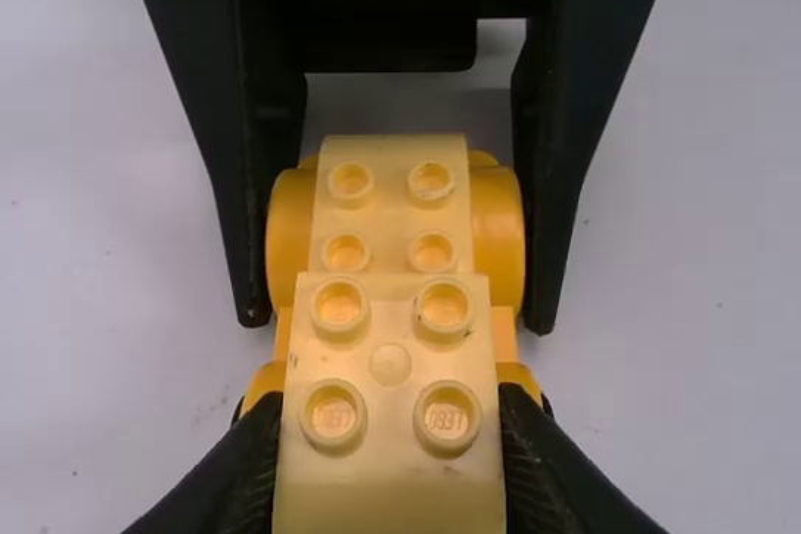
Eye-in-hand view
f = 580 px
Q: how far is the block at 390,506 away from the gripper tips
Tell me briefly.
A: From the end effector fingertips to the block at 390,506 it is 2 cm.
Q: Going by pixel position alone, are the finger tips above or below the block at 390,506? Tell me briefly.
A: In the image, the finger tips are above the block at 390,506.
